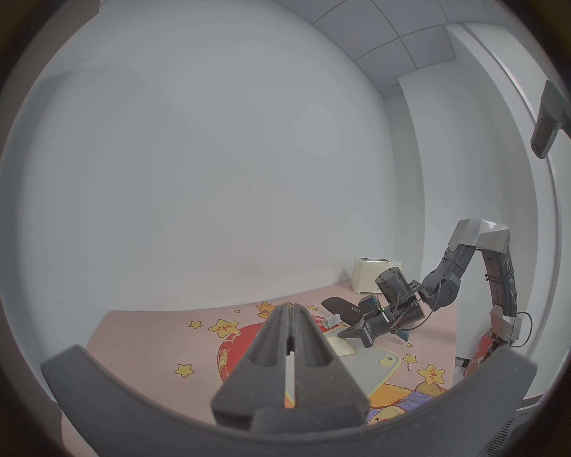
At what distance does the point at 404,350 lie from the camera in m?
0.254

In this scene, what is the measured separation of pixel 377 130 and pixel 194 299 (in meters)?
1.810

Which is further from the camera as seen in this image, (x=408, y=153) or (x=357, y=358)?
(x=408, y=153)

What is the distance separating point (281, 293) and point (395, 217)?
1405mm

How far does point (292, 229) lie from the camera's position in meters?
0.622

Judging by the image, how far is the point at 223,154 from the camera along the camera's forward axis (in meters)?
0.458

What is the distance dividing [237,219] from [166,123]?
1.273 feet

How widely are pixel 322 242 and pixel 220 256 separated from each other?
0.467 meters

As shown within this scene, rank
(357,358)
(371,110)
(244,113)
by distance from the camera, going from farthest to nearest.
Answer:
(371,110)
(244,113)
(357,358)

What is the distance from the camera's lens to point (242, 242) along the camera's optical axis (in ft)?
1.661

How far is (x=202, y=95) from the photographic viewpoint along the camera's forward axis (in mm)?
394

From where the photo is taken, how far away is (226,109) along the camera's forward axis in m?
0.447

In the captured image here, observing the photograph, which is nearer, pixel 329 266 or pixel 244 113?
pixel 244 113

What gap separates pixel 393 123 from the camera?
1.408m

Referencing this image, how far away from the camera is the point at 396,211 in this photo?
54.27 inches

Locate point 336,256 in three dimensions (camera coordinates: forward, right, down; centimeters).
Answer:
(79.3, 26.9, 14.9)

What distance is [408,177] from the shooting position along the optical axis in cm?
131.4

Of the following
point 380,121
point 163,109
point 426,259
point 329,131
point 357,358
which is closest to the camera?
point 357,358

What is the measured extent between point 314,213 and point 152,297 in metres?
0.681

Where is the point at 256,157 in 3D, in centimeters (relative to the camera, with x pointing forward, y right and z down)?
(52.6, -10.4, -25.4)

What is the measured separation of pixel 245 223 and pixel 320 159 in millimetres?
491

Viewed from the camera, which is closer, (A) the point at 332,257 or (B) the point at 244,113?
(B) the point at 244,113

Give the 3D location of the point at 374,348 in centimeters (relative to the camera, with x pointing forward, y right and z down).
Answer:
(28.0, 21.5, 29.1)
